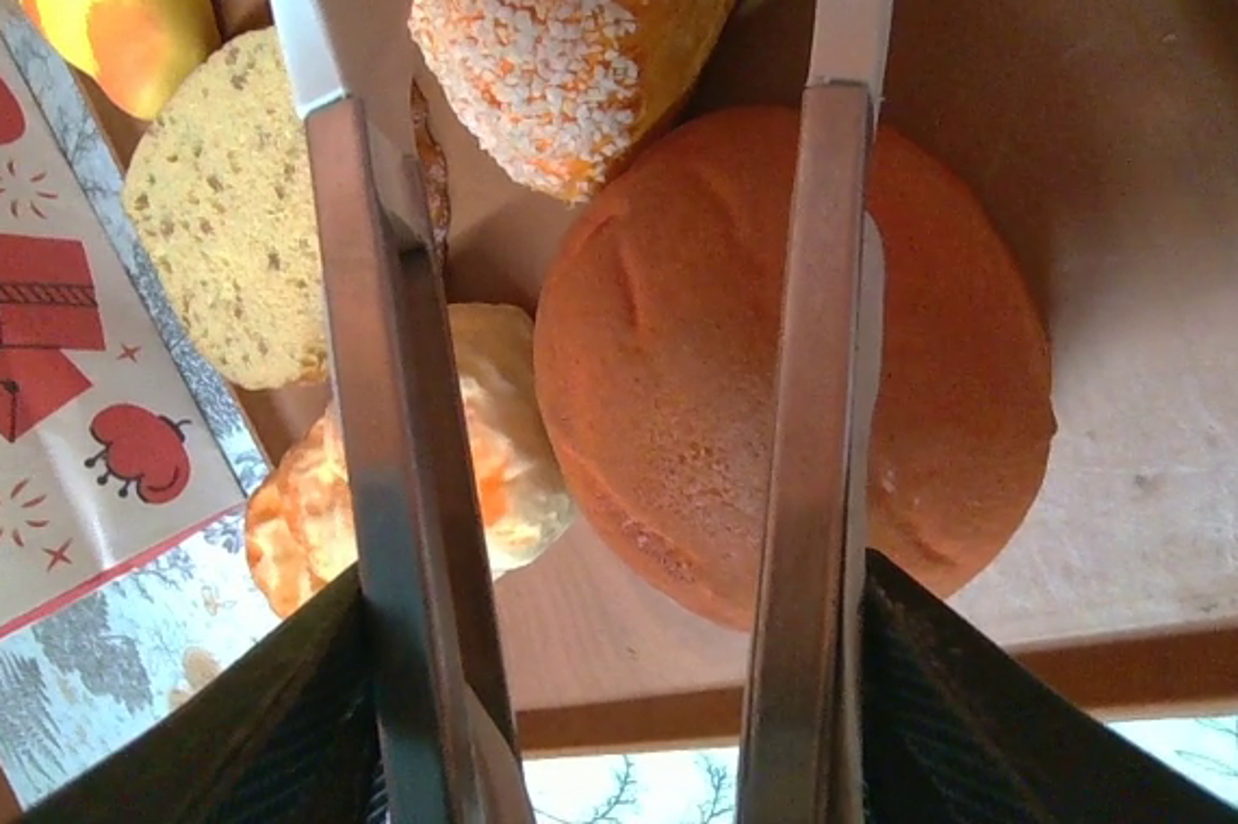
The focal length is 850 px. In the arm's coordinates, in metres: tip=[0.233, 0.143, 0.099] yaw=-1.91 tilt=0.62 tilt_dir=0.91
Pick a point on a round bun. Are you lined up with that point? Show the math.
Round bun: pixel (944, 413)
Spot straight below the gripper: (617, 594)
Offset right in the picture: about 0.024 m
Offset up in the picture: about 0.011 m
Picture right, in the arm's axes = (cos(yaw), sin(yaw)) = (cos(-1.91), sin(-1.91)) = (-0.333, -0.943)
Picture up, in the arm's axes = (-sin(yaw), cos(yaw)) = (0.943, -0.333)
Move = offset right * picture right + offset up * picture up = 0.024 * (-0.333, -0.943) + 0.011 * (0.943, -0.333) = (0.002, -0.026) m
Goal = tip + move = (0.233, 0.143) + (0.002, -0.026) = (0.235, 0.117) m
Distance to move = sqrt(0.002^2 + (-0.026)^2) = 0.026 m
Lined up (within 0.02 m)? 0.026 >= 0.02, so no
